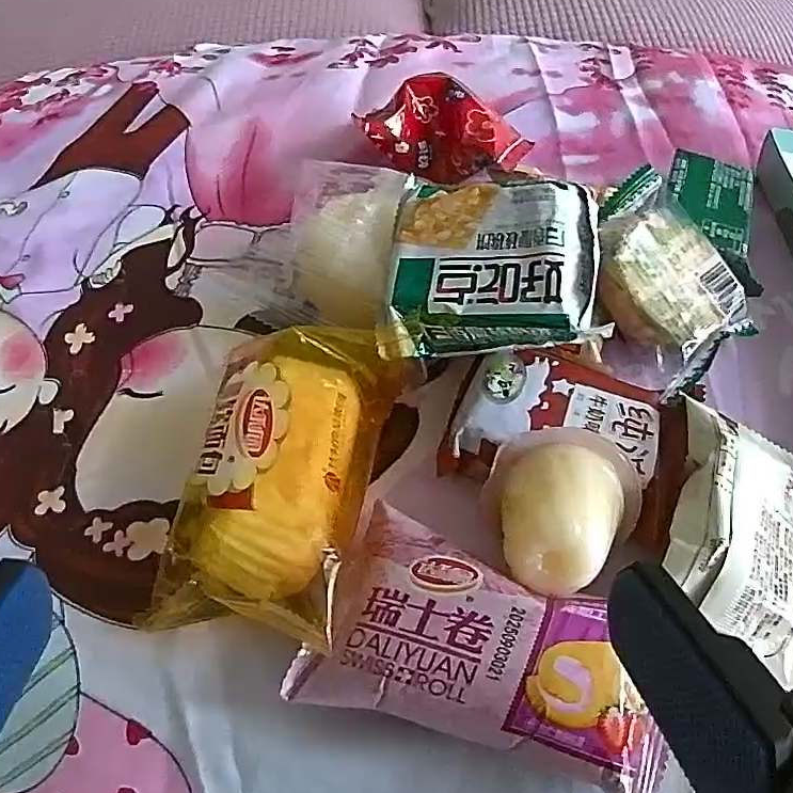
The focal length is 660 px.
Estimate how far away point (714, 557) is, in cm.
14.9
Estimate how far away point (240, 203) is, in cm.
30.6
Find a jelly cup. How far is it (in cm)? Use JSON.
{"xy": [555, 507], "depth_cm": 16.6}
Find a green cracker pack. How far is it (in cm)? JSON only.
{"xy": [490, 264], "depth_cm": 19.6}
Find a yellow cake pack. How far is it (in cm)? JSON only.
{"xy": [278, 485], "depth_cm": 17.2}
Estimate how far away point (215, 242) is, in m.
0.293
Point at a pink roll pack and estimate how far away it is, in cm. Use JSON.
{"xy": [469, 659], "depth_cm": 14.6}
